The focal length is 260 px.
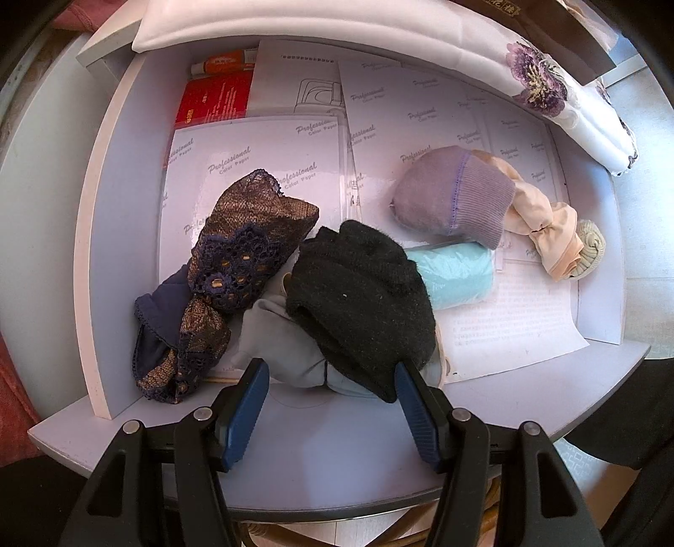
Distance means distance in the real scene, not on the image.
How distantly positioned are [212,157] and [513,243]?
238 mm

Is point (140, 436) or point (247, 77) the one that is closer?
point (140, 436)

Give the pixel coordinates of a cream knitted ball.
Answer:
[592, 248]

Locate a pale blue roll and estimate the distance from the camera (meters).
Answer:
(457, 272), 0.134 meters

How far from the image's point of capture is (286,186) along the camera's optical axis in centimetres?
16.1

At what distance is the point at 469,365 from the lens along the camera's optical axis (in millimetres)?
165

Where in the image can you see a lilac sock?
(455, 194)

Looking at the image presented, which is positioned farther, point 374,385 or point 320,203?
point 320,203

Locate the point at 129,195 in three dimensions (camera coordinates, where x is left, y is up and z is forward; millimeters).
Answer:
(121, 55, 114)

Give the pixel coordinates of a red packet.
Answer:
[215, 99]

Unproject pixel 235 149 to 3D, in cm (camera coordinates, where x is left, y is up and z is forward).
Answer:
(6.6, 9.5, 15.5)

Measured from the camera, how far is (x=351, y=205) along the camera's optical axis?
0.544 feet

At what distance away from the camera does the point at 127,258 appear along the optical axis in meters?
0.119

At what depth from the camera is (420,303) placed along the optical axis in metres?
0.109

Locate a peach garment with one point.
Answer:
(544, 227)

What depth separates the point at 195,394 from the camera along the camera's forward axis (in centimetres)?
13.2

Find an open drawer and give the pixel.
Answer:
(97, 236)

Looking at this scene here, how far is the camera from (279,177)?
0.525 feet

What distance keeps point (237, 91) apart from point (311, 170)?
0.096 metres

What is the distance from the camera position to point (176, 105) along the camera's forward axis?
14.2 centimetres

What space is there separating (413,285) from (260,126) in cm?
15.1

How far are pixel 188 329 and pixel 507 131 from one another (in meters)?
0.309
